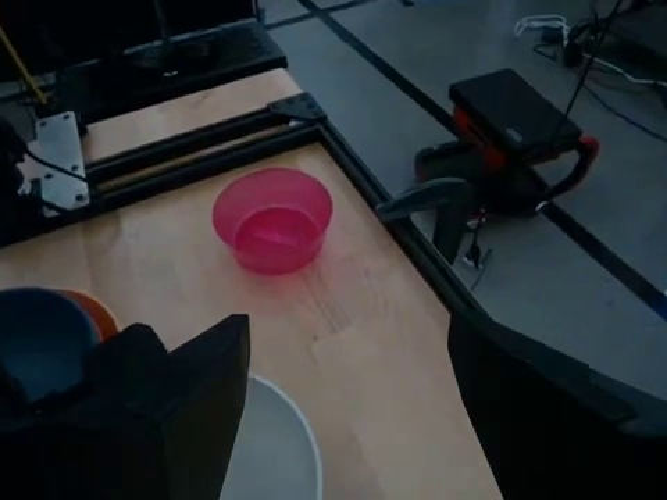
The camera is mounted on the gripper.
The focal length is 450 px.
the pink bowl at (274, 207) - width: 0.115 metres
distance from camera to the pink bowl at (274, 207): 0.490 metres
